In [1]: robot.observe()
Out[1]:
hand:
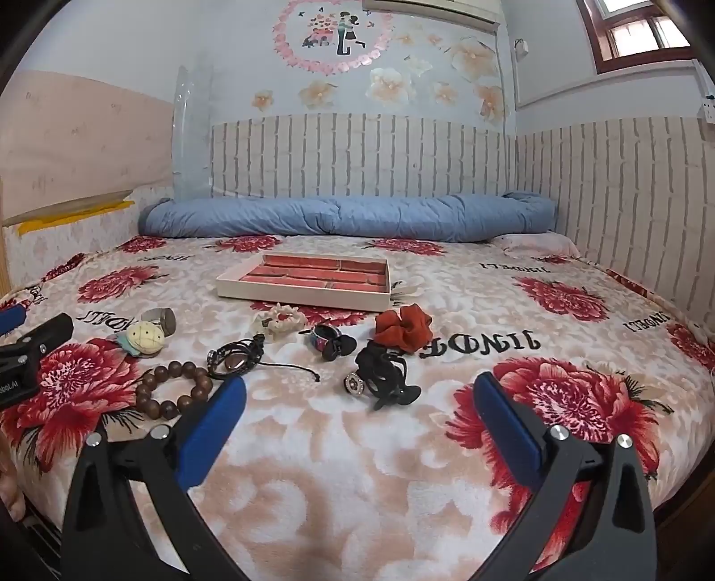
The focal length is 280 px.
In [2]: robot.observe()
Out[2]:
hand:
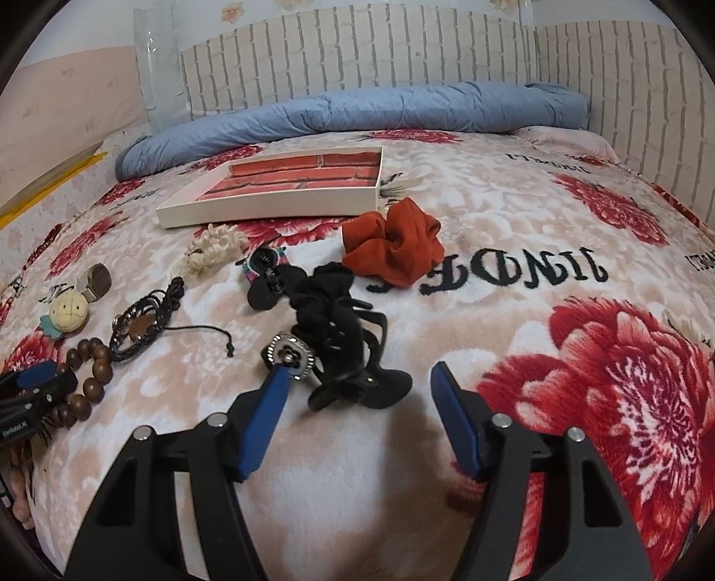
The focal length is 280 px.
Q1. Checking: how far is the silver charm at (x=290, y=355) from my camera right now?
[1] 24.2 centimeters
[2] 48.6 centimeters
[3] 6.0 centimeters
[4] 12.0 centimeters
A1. [4]

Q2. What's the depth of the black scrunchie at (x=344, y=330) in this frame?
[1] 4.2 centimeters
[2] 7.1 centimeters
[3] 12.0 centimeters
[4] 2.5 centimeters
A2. [3]

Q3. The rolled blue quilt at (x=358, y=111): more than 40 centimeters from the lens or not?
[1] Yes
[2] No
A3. [1]

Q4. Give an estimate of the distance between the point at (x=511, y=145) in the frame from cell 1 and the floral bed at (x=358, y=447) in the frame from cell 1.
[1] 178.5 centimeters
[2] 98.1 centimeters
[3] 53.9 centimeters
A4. [1]

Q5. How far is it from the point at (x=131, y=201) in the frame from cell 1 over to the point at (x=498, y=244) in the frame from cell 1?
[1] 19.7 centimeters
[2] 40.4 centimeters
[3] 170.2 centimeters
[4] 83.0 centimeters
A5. [3]

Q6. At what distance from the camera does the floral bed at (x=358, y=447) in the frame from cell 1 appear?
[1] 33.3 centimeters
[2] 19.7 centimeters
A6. [2]

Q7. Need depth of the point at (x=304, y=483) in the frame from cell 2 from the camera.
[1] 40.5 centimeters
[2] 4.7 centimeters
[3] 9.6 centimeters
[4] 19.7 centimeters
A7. [3]

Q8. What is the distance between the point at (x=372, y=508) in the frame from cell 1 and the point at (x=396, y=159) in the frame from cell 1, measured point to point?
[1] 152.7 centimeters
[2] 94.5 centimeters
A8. [1]

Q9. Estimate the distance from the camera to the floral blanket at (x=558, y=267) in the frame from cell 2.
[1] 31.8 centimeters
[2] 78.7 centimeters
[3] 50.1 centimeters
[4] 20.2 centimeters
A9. [4]

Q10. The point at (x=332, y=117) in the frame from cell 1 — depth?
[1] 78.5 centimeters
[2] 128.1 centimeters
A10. [2]

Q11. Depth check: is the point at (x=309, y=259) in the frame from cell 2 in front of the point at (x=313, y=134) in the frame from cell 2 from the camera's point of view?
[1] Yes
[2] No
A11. [1]

